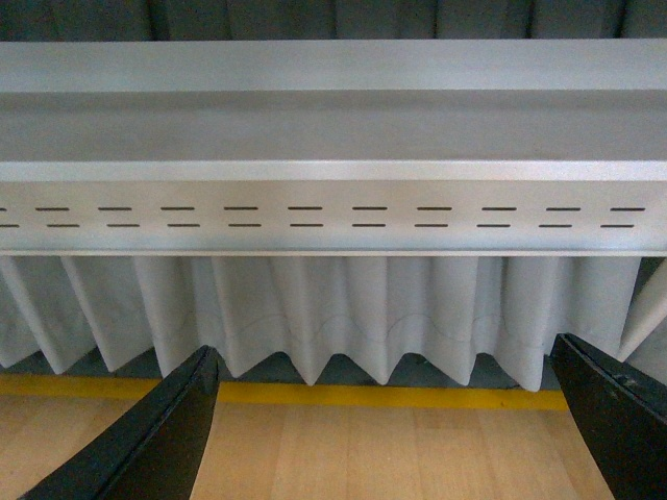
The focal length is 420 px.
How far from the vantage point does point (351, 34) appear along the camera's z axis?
529mm

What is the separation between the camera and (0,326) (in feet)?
2.409

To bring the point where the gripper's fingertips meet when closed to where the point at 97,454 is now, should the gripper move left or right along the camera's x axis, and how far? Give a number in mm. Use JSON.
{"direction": "left", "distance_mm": 46}

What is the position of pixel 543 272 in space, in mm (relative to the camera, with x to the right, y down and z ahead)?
(344, 29, 677)

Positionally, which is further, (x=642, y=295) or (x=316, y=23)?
(x=642, y=295)

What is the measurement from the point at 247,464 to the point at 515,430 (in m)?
0.468

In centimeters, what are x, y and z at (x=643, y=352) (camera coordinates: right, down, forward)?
(53.1, 16.7, 70.4)

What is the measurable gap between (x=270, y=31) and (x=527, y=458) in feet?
2.515

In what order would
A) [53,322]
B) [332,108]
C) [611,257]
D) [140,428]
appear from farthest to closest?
[53,322]
[611,257]
[332,108]
[140,428]

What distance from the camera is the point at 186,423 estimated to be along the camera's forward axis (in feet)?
0.270

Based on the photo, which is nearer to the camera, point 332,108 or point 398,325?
point 332,108

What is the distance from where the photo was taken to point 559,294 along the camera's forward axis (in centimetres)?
72.7

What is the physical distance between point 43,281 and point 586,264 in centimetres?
95.6

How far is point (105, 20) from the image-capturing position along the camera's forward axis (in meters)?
0.513

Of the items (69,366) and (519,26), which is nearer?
(519,26)

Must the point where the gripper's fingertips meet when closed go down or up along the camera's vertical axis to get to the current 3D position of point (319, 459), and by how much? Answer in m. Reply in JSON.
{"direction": "down", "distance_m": 0.324}

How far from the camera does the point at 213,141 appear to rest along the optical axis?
1.497 feet

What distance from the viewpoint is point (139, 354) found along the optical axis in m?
0.812

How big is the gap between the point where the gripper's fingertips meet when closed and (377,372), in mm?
661

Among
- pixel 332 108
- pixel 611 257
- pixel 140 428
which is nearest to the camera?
pixel 140 428

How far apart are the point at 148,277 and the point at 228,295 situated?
142mm

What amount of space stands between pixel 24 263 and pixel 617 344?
104.4cm

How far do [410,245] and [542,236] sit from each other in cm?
20.9

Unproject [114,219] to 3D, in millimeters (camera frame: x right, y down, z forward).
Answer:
(-345, -56, 647)

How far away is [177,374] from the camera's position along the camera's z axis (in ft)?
0.283

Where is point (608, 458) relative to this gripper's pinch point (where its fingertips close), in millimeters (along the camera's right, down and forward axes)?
(47, 18, -18)

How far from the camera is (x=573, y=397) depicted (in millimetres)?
91
